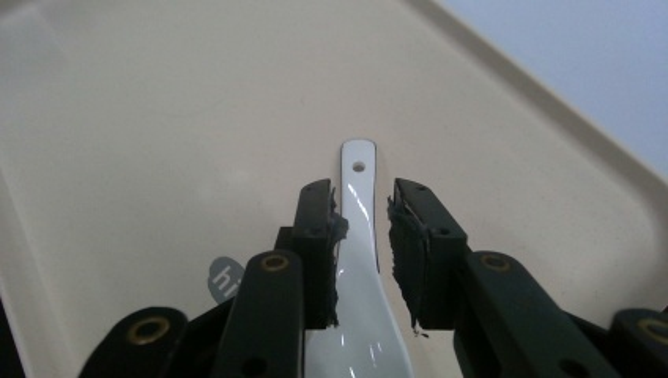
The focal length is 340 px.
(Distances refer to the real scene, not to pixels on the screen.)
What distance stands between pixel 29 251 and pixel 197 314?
97 millimetres

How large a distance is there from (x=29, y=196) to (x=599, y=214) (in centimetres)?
29.0

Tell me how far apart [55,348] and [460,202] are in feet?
0.646

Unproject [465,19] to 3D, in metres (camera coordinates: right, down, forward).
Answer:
(0.082, -0.104, 0.210)

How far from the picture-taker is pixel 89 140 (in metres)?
0.196

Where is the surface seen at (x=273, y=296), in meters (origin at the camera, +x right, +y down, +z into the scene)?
(-0.011, 0.019, 0.061)

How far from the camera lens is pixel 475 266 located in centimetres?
6.9

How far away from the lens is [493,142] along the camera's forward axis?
175 mm

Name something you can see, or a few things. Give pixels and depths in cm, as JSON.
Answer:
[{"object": "white spoon", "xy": [358, 237], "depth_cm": 16.0}]

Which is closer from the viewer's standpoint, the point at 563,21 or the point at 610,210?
the point at 610,210

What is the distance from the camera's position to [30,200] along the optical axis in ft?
0.603

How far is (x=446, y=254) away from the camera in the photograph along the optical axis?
75mm

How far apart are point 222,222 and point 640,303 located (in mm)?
186

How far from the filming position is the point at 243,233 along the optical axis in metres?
0.168

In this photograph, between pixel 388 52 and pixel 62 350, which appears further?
pixel 388 52

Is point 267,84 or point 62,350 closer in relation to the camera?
point 62,350

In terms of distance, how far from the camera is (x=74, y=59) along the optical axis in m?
0.221

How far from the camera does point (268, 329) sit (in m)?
0.054
